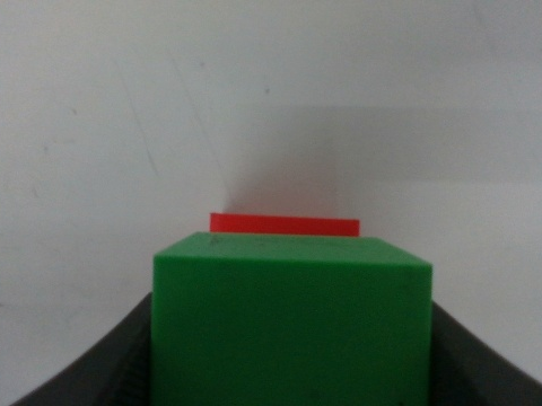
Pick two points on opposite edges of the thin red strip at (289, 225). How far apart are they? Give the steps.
True span ≈ 6.0 cm
Edge pixels: (209, 222), (359, 228)
Apparent span = √((359 − 209)² + (228 − 222)²) = 150 px
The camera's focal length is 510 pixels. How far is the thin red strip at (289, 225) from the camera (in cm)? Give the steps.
Depth = focal length × true span / apparent span = 510 × 6.0 / 150 = 20.4 cm
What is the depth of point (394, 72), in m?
0.214
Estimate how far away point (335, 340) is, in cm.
9.1
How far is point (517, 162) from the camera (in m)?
0.213
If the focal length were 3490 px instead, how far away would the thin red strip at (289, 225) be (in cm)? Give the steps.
Depth = focal length × true span / apparent span = 3490 × 6.0 / 150 = 139.6 cm
